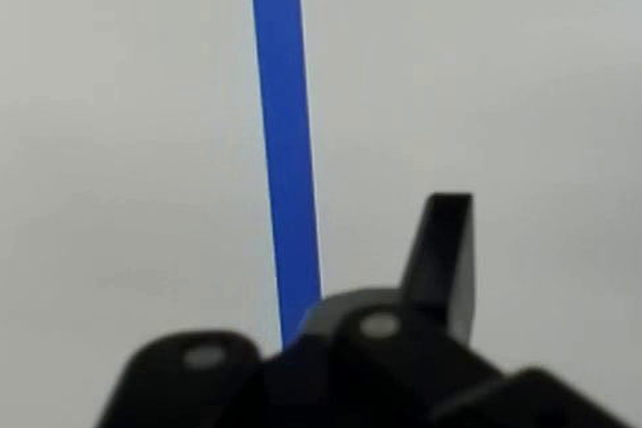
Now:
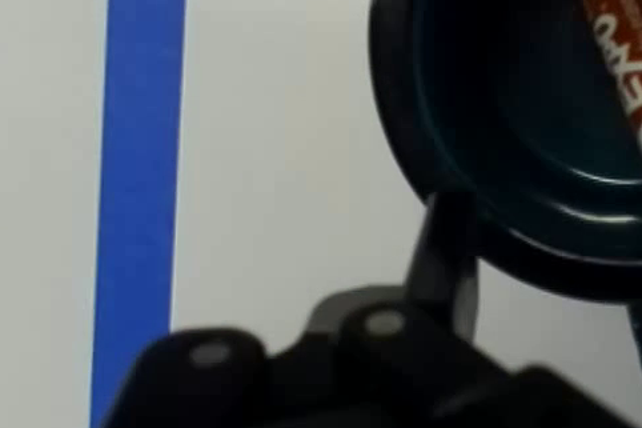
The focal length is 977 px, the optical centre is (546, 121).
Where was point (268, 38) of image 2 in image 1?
out of view
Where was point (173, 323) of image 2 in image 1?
out of view
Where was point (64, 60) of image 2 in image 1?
out of view
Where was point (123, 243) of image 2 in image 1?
out of view
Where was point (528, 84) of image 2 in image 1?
out of view
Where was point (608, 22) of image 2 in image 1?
out of view
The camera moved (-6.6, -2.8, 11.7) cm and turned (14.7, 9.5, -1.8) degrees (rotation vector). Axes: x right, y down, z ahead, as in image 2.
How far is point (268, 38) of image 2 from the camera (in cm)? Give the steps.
In image 1: out of view, so can't triangulate
Estimated depth ≈ 28.2 cm
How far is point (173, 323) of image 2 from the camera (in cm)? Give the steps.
In image 1: out of view, so can't triangulate
Estimated depth ≈ 29.2 cm
